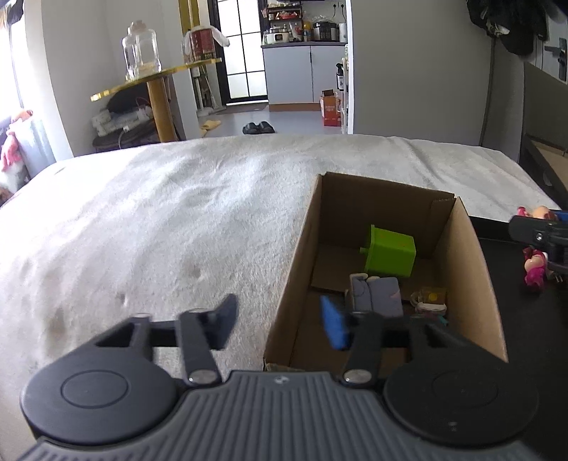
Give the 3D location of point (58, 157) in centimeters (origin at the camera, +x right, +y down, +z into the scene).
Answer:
(-131.1, -46.3, 110.2)

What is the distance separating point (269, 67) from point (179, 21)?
3.622ft

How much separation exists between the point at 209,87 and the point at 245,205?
288.8 cm

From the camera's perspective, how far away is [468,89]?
104.7cm

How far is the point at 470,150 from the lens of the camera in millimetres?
508

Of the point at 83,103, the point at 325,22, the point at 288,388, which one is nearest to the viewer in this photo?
the point at 288,388

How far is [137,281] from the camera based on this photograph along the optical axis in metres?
0.282

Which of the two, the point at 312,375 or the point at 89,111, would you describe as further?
the point at 89,111

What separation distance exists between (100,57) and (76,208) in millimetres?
1309

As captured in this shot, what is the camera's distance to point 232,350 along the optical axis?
208 mm

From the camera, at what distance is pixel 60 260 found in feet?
1.065

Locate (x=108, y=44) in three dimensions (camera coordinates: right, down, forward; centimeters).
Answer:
(-105.1, -117.7, 103.4)

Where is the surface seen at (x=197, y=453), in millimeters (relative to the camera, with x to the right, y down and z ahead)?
(-15, 41, 35)

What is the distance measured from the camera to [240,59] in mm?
2487

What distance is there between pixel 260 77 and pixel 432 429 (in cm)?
315.4

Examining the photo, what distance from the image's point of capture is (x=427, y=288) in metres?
0.212

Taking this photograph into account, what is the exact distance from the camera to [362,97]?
1.259 meters

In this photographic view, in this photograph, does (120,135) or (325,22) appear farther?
(325,22)

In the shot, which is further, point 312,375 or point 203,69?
point 203,69

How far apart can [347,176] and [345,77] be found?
1514 millimetres

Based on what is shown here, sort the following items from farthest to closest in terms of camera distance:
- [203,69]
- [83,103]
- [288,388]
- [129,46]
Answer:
[203,69], [83,103], [129,46], [288,388]

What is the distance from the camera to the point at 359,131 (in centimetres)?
139.8

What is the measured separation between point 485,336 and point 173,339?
0.178 metres
